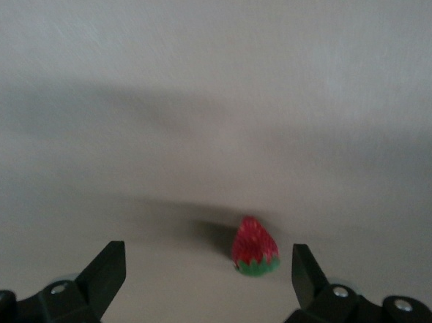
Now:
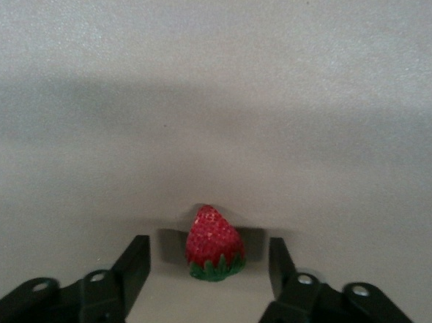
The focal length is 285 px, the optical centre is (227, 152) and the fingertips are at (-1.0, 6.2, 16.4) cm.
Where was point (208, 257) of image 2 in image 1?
[252, 257]
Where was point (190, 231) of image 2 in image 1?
[237, 234]
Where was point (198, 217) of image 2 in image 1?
[243, 225]
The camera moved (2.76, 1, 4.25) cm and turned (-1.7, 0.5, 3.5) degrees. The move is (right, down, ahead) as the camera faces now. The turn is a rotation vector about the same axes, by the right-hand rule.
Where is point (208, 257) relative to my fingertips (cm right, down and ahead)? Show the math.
In image 1: (252, 257)
Lens distortion: small
Corrected for the turn = (252, 257) rotated by (1.7, -0.5, -3.5) degrees = (255, 246)
Disparity in x = 255 − 208 = 47 px
Pixels from centre = 255 − 227 = 28 px
Depth = (focal length × move right − pixels from centre × move ahead) ÷ disparity = (285 × 2.76 − 28 × 4.25) ÷ 47 = (786.6 − 119) ÷ 47 = 667.6 ÷ 47 = 14.2 cm
Right of the camera = (x − centre x) × depth ÷ focal length = (208 − 227) × 14.2 ÷ 285 = -0.9 cm
Down from the camera = (y − centre y) × depth ÷ focal length = (257 − 152) × 14.2 ÷ 285 = 5.2 cm
Offset = (right, down, depth) − fingertips = (-0.9, 5.2, 14.2) − (-1.0, 6.2, 16.4) = (0.1, -1.0, -2.2) cm
Is that point where the fingertips would close? maybe
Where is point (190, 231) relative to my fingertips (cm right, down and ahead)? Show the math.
In image 1: (237, 234)
Lens distortion: small
Corrected for the turn = (237, 234) rotated by (1.7, -0.5, -3.5) degrees = (239, 224)
Disparity in x = 239 − 190 = 49 px
Pixels from centre = 239 − 227 = 12 px
Depth = (focal length × move right − pixels from centre × move ahead) ÷ disparity = (285 × 2.76 − 12 × 4.25) ÷ 49 = (786.6 − 51) ÷ 49 = 735.6 ÷ 49 = 15.0 cm
Right of the camera = (x − centre x) × depth ÷ focal length = (190 − 227) × 15.0 ÷ 285 = -1.9 cm
Down from the camera = (y − centre y) × depth ÷ focal length = (231 − 152) × 15.0 ÷ 285 = 4.2 cm
Offset = (right, down, depth) − fingertips = (-1.9, 4.2, 15.0) − (-1.0, 6.2, 16.4) = (-0.9, -2.0, -1.4) cm
Is that point where the fingertips would close? no
